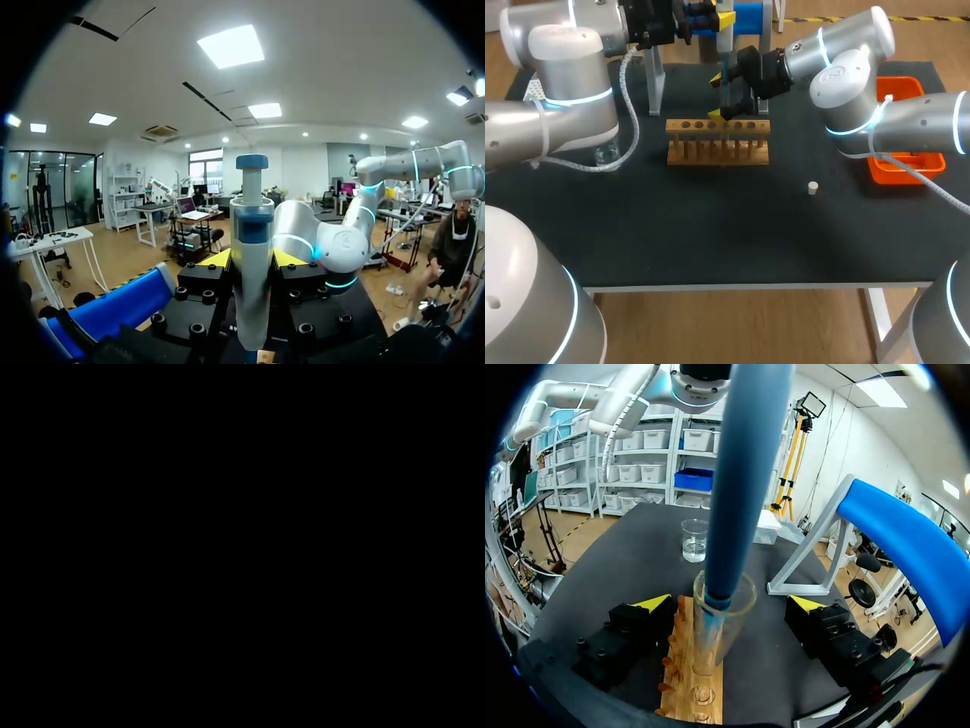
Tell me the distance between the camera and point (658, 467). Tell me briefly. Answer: Roughly 5.0 ft.
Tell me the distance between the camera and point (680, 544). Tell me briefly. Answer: Roughly 1.3 ft.
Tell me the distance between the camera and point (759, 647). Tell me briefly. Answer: Roughly 0.7 ft.
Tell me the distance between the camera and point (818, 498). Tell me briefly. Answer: Roughly 7.4 ft.
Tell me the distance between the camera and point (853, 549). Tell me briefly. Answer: Roughly 7.4 ft.
